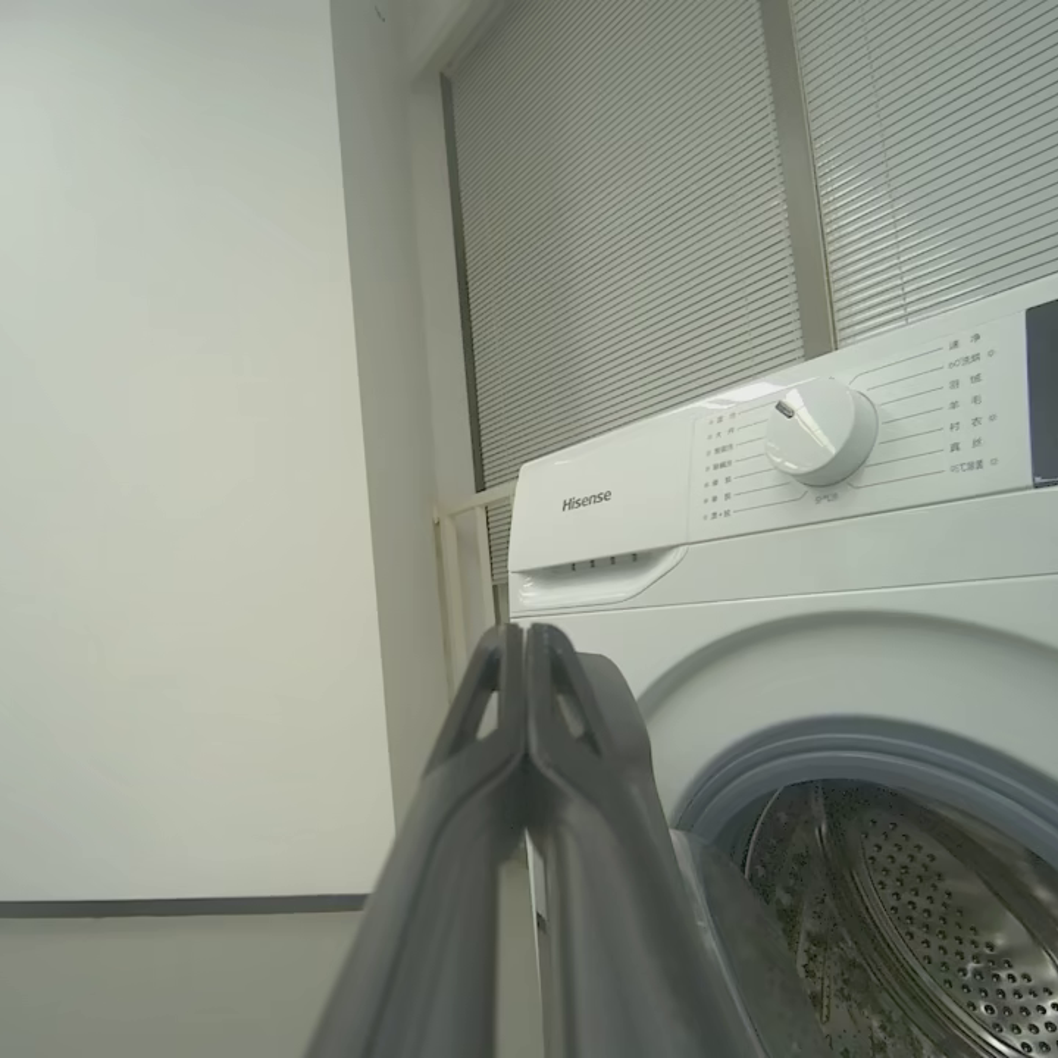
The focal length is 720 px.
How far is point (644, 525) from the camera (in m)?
0.490
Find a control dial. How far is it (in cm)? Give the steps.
Location: (819, 431)
Endpoints: (807, 485), (836, 380)
Size in pixels = sqrt((836 - 807)^2 + (485 - 380)^2) = 109 px
Actual size: about 5.9 cm
Depth = focal length * actual size / size in pixels = 720 * 5.9 / 109 = 39.0 cm
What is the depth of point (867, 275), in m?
1.291
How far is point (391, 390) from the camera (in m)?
1.892
